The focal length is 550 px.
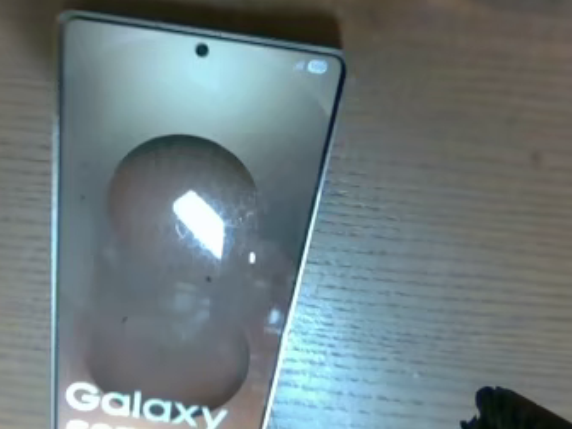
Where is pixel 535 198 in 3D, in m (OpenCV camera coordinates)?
(0.076, -0.005, 0.181)

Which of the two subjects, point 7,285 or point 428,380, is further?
point 428,380

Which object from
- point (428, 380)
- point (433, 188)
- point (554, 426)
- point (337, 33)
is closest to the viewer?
point (554, 426)

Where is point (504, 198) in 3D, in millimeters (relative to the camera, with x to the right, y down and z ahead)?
(66, -5, 180)

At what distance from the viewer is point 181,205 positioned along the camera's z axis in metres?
0.16

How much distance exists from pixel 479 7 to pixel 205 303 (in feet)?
0.38

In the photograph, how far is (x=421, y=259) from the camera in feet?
0.61

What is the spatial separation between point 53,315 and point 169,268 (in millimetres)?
45

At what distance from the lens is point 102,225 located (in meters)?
0.16

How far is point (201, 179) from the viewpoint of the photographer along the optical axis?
0.16m

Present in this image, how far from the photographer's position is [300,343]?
197 mm

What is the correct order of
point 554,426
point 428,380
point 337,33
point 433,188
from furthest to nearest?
point 428,380
point 433,188
point 337,33
point 554,426

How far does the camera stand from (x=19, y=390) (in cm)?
19.5

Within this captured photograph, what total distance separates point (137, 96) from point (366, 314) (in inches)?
4.15

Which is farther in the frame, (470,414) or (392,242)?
(470,414)

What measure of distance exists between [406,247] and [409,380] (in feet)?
0.18

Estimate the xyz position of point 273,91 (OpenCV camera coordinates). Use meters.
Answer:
(-0.004, -0.033, 0.150)

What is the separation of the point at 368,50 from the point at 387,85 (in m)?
0.01

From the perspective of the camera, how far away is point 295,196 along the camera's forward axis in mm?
164

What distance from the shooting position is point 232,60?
14.6 cm

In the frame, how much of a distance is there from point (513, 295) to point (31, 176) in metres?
0.16

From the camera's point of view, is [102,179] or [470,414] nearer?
[102,179]

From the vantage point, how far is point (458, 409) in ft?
0.70
